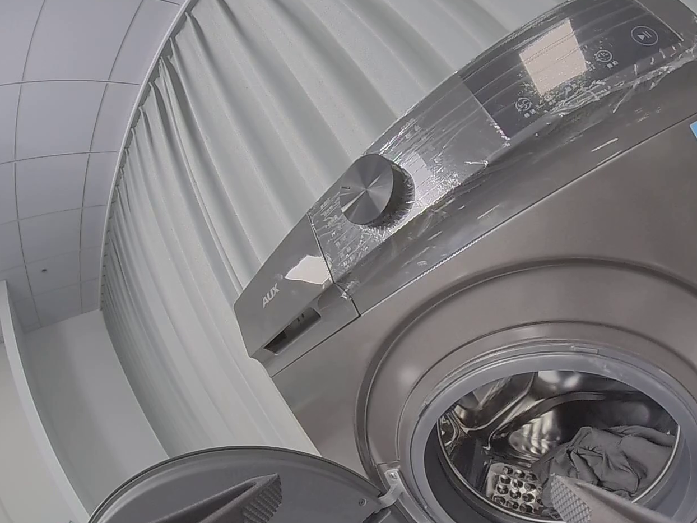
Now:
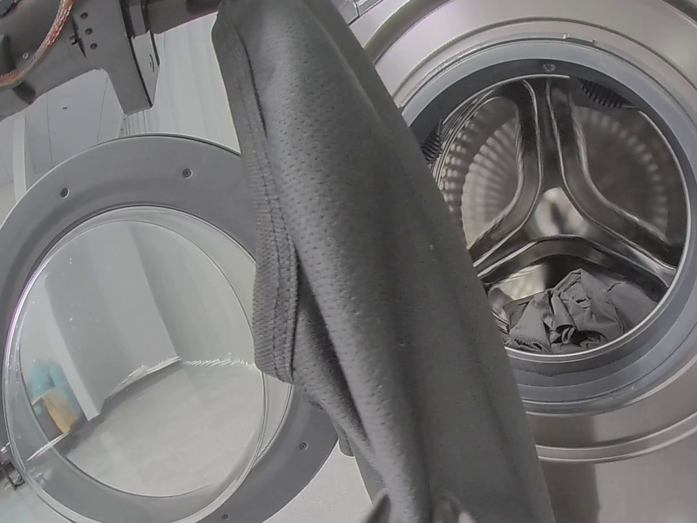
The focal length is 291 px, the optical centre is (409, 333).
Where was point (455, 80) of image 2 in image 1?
[476, 387]
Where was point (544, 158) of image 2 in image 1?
hidden
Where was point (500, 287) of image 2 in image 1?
[518, 432]
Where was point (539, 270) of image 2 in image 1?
[550, 414]
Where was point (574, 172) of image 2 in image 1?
hidden
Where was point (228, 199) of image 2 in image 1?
[295, 501]
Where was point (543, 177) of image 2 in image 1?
hidden
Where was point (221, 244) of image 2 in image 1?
out of view
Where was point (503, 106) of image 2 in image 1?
hidden
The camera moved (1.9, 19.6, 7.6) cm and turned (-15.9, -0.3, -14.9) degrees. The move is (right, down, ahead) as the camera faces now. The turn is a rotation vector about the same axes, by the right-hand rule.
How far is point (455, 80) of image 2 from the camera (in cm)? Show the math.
In image 1: (476, 387)
Lens distortion: too large to triangulate
Depth ≈ 18.8 cm
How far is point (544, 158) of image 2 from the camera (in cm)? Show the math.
In image 1: hidden, so can't triangulate
Depth ≈ 40.6 cm
